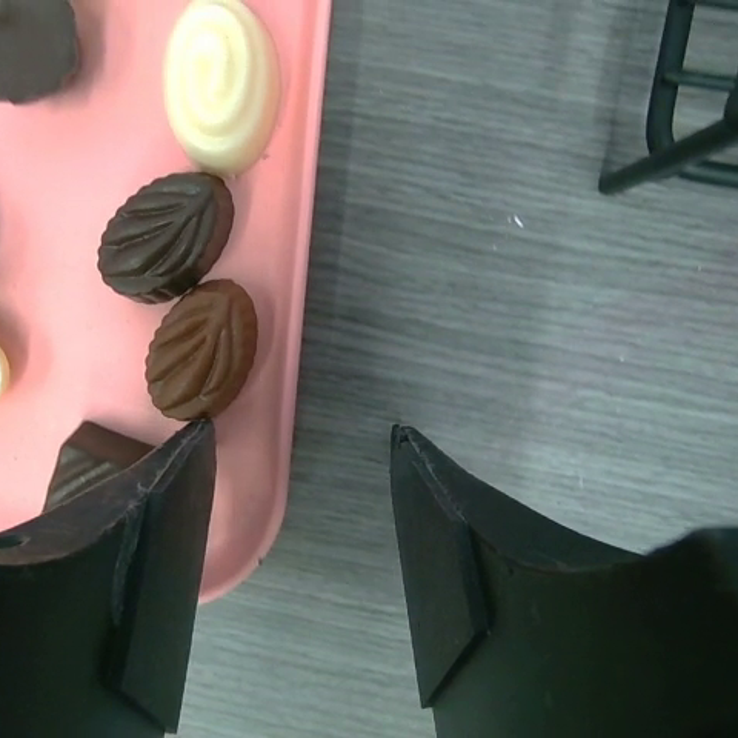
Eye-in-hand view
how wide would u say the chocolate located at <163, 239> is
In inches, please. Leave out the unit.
0.9
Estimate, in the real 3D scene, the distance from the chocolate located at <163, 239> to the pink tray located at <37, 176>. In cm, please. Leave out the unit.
4.4
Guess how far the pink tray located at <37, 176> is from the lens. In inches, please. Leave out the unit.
5.9
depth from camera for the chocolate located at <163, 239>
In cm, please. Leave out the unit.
13.4
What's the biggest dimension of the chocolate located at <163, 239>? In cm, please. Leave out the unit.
3.4
